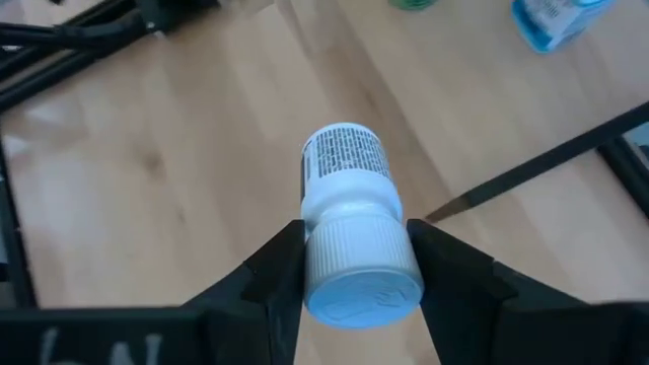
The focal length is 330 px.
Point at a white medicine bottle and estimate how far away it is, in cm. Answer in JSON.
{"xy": [349, 223], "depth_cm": 8.7}
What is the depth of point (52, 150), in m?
0.487
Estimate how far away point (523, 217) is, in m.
0.358
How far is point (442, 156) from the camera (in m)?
0.242
